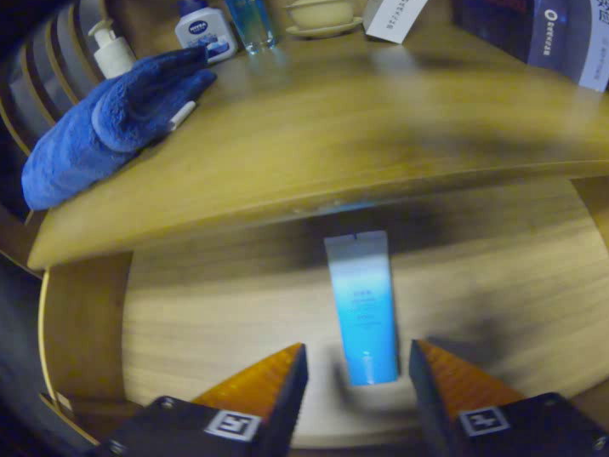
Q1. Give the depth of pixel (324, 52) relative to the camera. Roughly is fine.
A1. Around 20 cm.

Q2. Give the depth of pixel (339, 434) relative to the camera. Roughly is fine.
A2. Around 14 cm.

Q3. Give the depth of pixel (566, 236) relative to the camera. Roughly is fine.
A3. Around 16 cm.

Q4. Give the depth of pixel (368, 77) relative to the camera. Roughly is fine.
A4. Around 15 cm.

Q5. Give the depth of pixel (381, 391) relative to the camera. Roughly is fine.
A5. Around 15 cm.

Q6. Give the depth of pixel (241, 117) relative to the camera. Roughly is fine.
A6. Around 16 cm.

